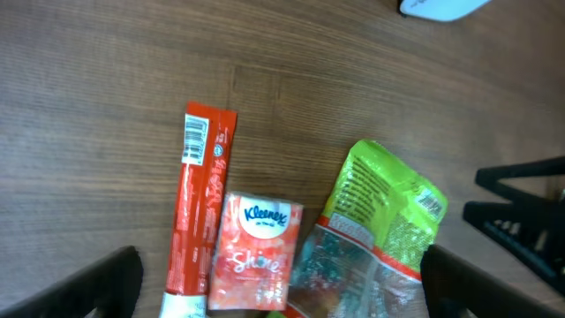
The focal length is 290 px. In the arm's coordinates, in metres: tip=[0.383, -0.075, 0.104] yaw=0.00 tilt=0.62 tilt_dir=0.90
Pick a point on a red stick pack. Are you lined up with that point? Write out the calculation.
Red stick pack: at (208, 122)
Where the gripper would land if lowered vertically: (220, 213)
Offset right in the picture ~ -0.005 m
Offset up in the picture ~ 0.061 m
Picture right, in the arm's axes = (cos(yaw), sin(yaw)) = (cos(0.00), sin(0.00)) = (1.000, 0.000)
Picture up, in the arm's axes = (-sin(yaw), cos(yaw)) = (0.000, 1.000)
Move = offset right * picture right + offset up * picture up = -0.005 * (1.000, 0.000) + 0.061 * (0.000, 1.000) = (-0.005, 0.061) m
Target = tip + move = (0.383, -0.075) + (-0.005, 0.061) = (0.378, -0.014) m
Length of the move = sqrt((-0.005)**2 + 0.061**2) = 0.061 m
Lined up (within 0.02 m)? 0.061 >= 0.02, so no
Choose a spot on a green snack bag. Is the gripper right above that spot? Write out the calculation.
Green snack bag: at (356, 279)
Where the gripper would land if lowered vertically: (220, 213)
Offset right in the picture ~ 0.104 m
Offset up in the picture ~ -0.055 m
Picture right, in the arm's axes = (cos(yaw), sin(yaw)) = (cos(0.00), sin(0.00)) = (1.000, 0.000)
Picture up, in the arm's axes = (-sin(yaw), cos(yaw)) = (0.000, 1.000)
Move = offset right * picture right + offset up * picture up = 0.104 * (1.000, 0.000) + (-0.055) * (0.000, 1.000) = (0.104, -0.055) m
Target = tip + move = (0.383, -0.075) + (0.104, -0.055) = (0.487, -0.130) m
Length of the move = sqrt(0.104**2 + (-0.055)**2) = 0.118 m
Lined up (within 0.02 m)? 0.118 >= 0.02, so no
